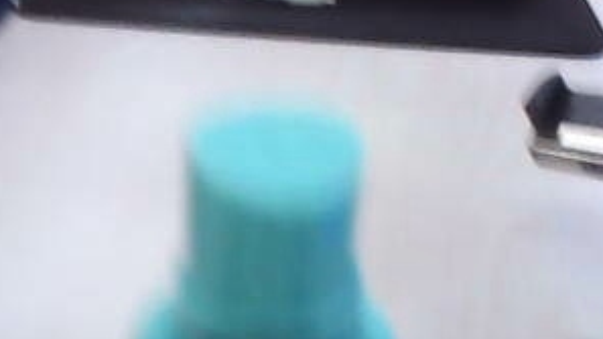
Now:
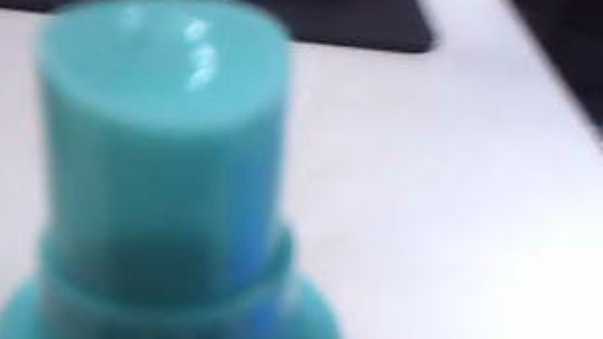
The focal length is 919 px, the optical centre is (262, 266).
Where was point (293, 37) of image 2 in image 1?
[469, 44]
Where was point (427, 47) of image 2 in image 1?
[597, 53]
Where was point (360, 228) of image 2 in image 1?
[544, 215]
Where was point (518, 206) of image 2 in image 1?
out of view
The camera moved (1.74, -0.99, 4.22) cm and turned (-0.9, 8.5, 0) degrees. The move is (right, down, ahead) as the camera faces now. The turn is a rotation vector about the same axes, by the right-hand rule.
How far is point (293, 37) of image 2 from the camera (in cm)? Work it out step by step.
Same point in image 1: (469, 44)
Lens distortion: small
Without the rotation = (469, 44) rotated by (0.9, -8.5, 0) degrees = (330, 34)
Parallax in x = 330 − 293 = 37 px
Pixels from centre = 330 − 262 = 68 px
Depth = (focal length × move right − pixels from centre × move ahead) / parallax = (919 × 1.74 − 68 × 4.22) / 37 = (1599.06 − 286.96) / 37 = 1312.1 / 37 = 35.5 cm
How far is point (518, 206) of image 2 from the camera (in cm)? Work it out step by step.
Same point in image 1: out of view, so can't triangulate
Depth ≈ 27.9 cm
